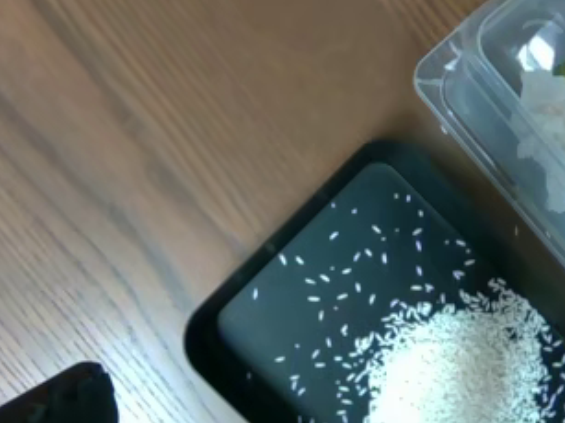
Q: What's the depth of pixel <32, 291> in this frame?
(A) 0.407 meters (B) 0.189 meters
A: A
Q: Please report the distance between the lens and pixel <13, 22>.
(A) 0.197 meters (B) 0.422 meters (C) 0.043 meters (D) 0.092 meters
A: B
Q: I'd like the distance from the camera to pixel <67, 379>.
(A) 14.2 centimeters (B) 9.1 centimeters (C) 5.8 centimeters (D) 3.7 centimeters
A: B
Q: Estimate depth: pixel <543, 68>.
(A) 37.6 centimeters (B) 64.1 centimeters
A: A
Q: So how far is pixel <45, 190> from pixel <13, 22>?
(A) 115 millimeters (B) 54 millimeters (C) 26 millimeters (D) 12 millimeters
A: A
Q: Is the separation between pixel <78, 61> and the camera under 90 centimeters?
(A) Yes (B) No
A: A
